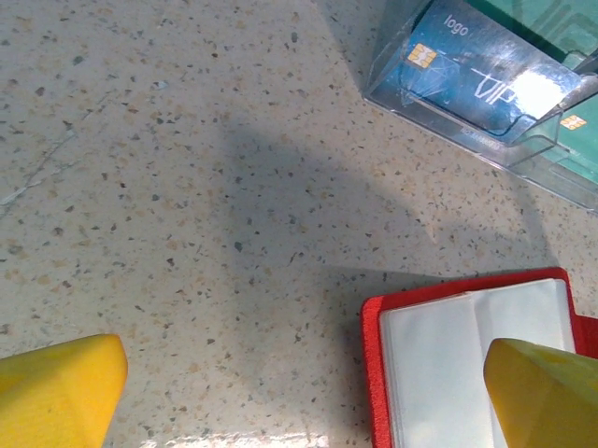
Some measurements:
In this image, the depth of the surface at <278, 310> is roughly 0.16 m.
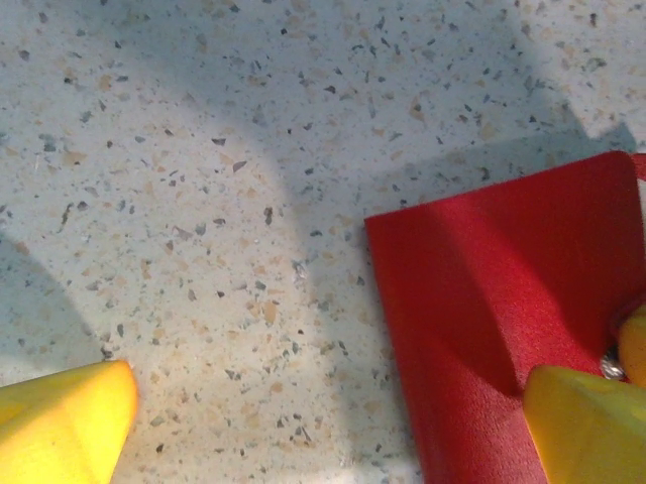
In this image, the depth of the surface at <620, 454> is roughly 0.07 m.
